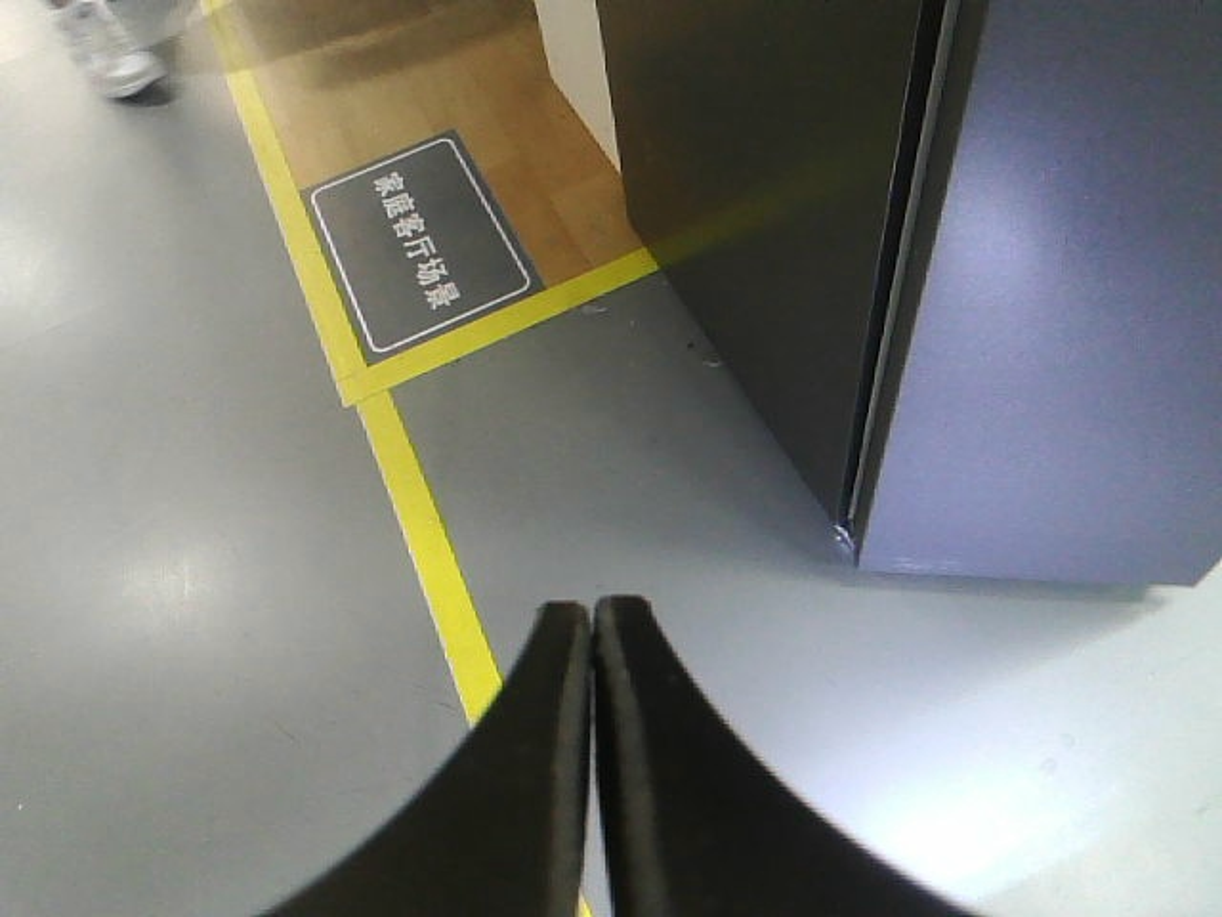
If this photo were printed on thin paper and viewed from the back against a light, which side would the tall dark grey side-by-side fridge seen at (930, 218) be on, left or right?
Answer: left
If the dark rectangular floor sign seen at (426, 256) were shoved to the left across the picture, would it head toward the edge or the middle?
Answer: the edge
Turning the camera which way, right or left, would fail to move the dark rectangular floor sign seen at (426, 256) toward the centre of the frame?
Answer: right
